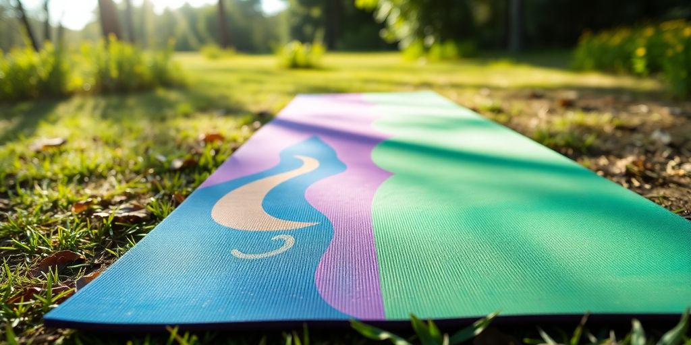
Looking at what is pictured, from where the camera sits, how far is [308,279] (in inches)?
35.8

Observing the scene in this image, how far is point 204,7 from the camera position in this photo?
4247cm

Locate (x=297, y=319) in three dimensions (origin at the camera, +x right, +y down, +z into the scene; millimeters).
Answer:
(-91, 280, 779)

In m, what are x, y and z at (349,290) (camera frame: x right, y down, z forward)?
(0.01, 0.25, 0.87)

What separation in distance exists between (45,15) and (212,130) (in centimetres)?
1601

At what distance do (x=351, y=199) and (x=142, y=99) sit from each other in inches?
145

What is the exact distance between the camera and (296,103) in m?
3.51

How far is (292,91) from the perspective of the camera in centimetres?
442

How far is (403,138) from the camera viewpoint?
221 cm

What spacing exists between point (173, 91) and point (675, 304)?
16.6 feet

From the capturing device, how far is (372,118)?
2.80m

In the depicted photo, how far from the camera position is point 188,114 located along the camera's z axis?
130 inches

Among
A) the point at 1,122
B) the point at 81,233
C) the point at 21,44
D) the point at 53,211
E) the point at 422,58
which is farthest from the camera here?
the point at 21,44

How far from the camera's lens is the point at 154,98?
4.29 metres

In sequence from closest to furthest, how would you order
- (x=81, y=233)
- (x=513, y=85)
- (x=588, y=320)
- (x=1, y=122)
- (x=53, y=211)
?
1. (x=588, y=320)
2. (x=81, y=233)
3. (x=53, y=211)
4. (x=1, y=122)
5. (x=513, y=85)

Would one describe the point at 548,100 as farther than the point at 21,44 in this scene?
No

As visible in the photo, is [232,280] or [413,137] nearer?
[232,280]

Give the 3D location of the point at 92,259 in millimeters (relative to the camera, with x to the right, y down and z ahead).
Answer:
(-682, 235, 1100)

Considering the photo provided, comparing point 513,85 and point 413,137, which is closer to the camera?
point 413,137

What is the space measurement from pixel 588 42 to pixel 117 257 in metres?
6.87

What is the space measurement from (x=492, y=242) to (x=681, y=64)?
10.7ft

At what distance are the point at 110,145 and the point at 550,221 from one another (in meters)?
2.29

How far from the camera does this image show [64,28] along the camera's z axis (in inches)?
944
